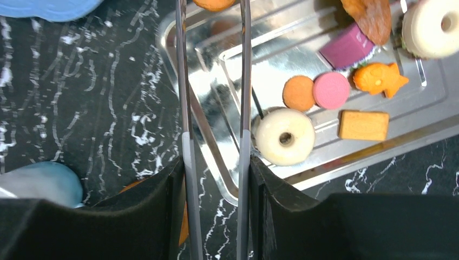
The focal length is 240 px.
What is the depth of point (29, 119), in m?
0.309
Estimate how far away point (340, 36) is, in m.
0.252
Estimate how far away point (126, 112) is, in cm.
30.3
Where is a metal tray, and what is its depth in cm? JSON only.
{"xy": [295, 25], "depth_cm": 27.5}
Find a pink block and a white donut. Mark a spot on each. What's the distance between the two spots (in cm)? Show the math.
Pink block: at (348, 49), depth ≈ 24.2 cm
White donut: at (286, 122), depth ≈ 26.6 cm
Offset across the image ≈ 9.6 cm
Depth offset = 26.6 − 24.2 = 2.4 cm
Total distance = √(offset across the image² + depth offset²) = √(9.6² + 2.4²) = 9.9 cm
